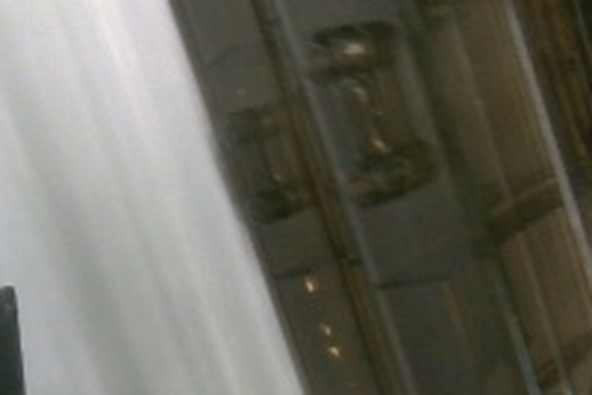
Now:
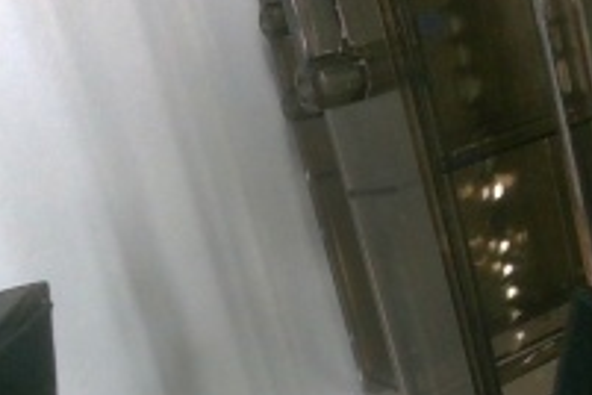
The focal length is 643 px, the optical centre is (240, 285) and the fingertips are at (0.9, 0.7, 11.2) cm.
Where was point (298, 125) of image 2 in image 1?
[255, 228]
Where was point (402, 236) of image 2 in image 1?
[449, 323]
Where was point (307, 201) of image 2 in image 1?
[267, 301]
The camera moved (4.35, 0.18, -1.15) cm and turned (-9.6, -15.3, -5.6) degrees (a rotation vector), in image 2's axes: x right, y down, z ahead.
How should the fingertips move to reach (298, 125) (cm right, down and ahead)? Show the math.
In image 1: (255, 228)
Lens distortion: small
Corrected for the turn = (255, 228) rotated by (9.6, 15.3, 5.6) degrees = (447, 122)
Disparity in x = 447 − 298 = 149 px
Pixels from centre = 447 − 240 = 207 px
Depth = (focal length × move right − pixels from centre × move ahead) / disparity = (643 × 4.35 − 207 × (-1.15)) / 149 = (2797.05 − (-238.05)) / 149 = 3035.1 / 149 = 20.4 cm
Right of the camera = (x − centre x) × depth / focal length = (298 − 240) × 20.4 / 643 = 1.8 cm
Down from the camera = (y − centre y) × depth / focal length = (125 − 285) × 20.4 / 643 = -5.1 cm
Offset = (right, down, depth) − fingertips = (1.8, -5.1, 20.4) − (0.9, 0.7, 11.2) = (0.9, -5.8, 9.2) cm
Between the fingers? no
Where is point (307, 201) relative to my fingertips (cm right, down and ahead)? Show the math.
In image 1: (267, 301)
Lens distortion: small
Corrected for the turn = (267, 301) rotated by (9.6, 15.3, 5.6) degrees = (450, 202)
Disparity in x = 450 − 307 = 143 px
Pixels from centre = 450 − 240 = 210 px
Depth = (focal length × move right − pixels from centre × move ahead) / disparity = (643 × 4.35 − 210 × (-1.15)) / 143 = (2797.05 − (-241.5)) / 143 = 3038.55 / 143 = 21.2 cm
Right of the camera = (x − centre x) × depth / focal length = (307 − 240) × 21.2 / 643 = 2.2 cm
Down from the camera = (y − centre y) × depth / focal length = (201 − 285) × 21.2 / 643 = -2.8 cm
Offset = (right, down, depth) − fingertips = (2.2, -2.8, 21.2) − (0.9, 0.7, 11.2) = (1.3, -3.5, 10.0) cm
Between the fingers? no
